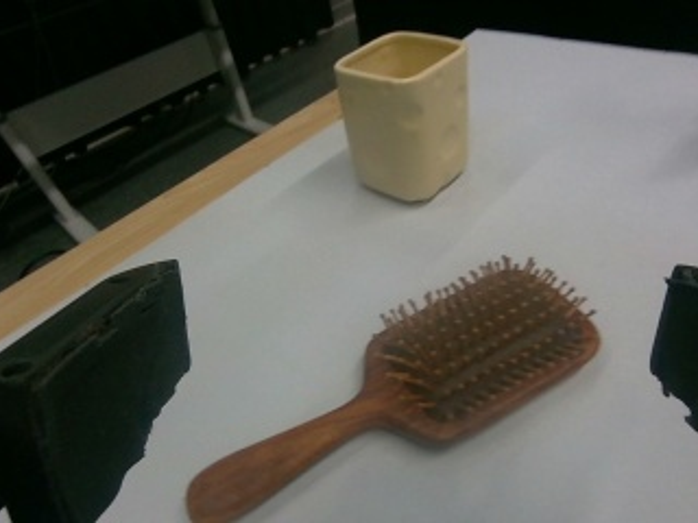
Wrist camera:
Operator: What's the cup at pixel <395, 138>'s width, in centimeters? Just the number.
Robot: 9.8
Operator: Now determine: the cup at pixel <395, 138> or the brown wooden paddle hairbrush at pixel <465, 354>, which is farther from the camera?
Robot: cup
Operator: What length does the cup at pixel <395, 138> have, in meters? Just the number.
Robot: 0.137
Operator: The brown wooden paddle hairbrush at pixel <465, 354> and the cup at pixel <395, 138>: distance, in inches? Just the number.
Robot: 7.0
